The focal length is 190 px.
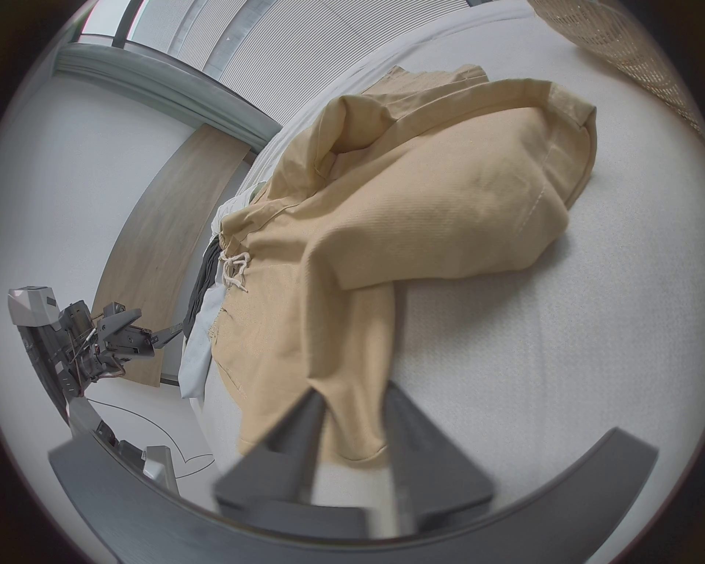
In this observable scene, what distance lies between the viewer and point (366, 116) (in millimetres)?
107

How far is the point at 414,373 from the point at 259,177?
27.03 inches

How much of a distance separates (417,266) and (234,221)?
0.911 ft

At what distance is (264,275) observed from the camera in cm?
21.4

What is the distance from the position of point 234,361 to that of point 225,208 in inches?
19.00

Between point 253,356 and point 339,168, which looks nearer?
point 339,168

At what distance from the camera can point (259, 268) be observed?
224 mm

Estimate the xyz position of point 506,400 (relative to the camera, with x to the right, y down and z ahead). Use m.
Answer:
(0.055, 0.042, 0.049)

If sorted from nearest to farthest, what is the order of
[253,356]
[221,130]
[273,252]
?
[253,356], [273,252], [221,130]

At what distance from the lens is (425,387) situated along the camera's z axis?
0.071m

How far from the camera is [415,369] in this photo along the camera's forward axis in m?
0.076

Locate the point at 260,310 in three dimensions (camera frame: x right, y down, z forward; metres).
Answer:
(-0.106, 0.032, 0.205)

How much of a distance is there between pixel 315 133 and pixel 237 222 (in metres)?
0.188

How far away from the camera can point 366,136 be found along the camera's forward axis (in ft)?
0.401

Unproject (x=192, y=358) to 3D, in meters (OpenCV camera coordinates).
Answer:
(-0.361, 0.173, 0.332)

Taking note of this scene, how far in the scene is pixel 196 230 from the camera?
0.783 m

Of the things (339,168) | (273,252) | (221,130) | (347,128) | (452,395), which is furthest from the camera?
(221,130)

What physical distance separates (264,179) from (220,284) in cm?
32.6

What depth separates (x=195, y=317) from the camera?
15.88 inches

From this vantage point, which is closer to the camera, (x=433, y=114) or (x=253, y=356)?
(x=433, y=114)

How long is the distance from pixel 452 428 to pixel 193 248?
43.59 inches

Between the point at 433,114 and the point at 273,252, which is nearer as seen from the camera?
the point at 433,114

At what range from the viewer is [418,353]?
0.258 ft
